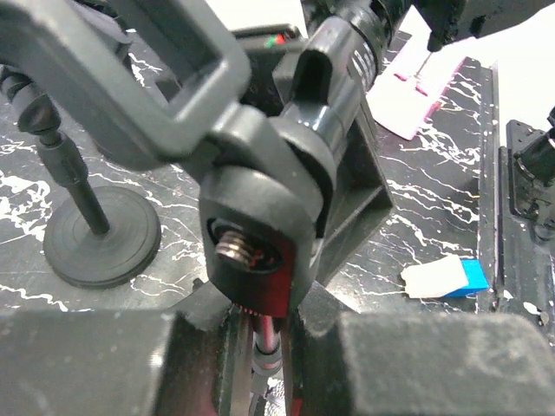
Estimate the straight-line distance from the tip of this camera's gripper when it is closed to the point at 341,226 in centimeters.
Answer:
3.9

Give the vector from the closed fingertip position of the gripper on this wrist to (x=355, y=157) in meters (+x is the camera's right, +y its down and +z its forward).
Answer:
(0.040, -0.042, 0.003)

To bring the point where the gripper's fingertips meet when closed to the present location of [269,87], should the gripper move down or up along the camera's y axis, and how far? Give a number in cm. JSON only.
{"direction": "up", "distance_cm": 7.1}

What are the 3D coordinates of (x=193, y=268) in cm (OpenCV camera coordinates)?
(-7.9, 5.9, 34.8)

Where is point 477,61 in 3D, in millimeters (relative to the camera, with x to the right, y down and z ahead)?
(397, -287, 646)

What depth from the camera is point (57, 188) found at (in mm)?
365

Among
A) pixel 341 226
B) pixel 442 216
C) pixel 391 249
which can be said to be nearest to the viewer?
pixel 341 226

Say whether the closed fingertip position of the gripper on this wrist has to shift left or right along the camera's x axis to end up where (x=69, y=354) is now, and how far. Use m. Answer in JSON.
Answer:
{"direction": "left", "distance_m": 0.017}

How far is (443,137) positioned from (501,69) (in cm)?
27.1

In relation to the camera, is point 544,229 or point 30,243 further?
point 544,229

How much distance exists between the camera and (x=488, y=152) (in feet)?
1.71

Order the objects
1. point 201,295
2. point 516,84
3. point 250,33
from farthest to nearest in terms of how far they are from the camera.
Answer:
point 516,84 > point 250,33 > point 201,295

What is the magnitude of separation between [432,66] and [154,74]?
1.228ft

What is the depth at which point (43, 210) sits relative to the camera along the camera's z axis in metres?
0.35

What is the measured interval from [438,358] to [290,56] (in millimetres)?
113

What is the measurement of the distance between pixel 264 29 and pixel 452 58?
382 millimetres

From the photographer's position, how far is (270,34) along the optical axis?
13.6cm

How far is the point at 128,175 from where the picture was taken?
0.39 metres

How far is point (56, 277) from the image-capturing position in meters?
0.32

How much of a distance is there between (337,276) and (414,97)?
0.878 feet

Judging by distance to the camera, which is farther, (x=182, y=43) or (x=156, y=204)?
(x=156, y=204)

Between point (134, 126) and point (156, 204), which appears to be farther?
point (156, 204)

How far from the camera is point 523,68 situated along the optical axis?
660mm

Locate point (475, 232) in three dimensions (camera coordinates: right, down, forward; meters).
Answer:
(0.266, 0.028, 0.437)

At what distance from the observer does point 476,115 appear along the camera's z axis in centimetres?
56.0

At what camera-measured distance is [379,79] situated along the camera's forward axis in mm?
474

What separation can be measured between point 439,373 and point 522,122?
2.279ft
